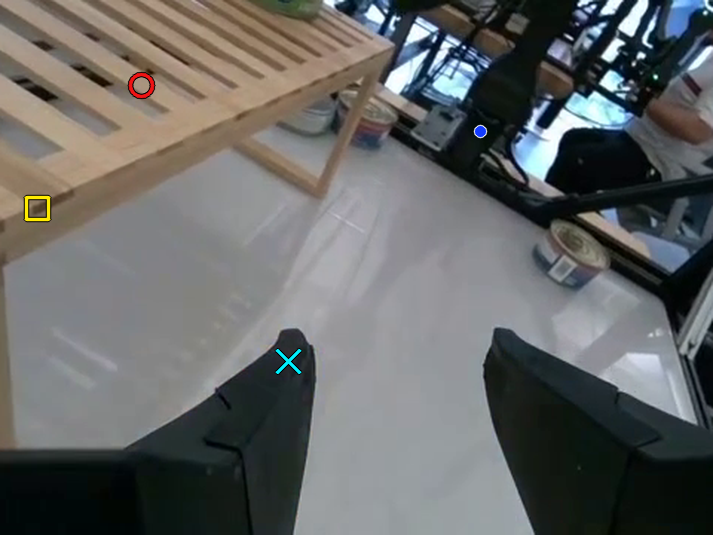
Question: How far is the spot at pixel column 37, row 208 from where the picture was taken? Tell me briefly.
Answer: The spot at pixel column 37, row 208 sits about 10cm away.

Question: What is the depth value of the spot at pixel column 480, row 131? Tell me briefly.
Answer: It's about 67cm away.

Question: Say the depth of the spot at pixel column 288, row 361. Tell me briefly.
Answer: Somewhere near 9cm.

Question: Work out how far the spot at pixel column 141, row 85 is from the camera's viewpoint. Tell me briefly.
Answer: Close to 17cm.

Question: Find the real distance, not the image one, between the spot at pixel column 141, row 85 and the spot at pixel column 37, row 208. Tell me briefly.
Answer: Close to 9cm.

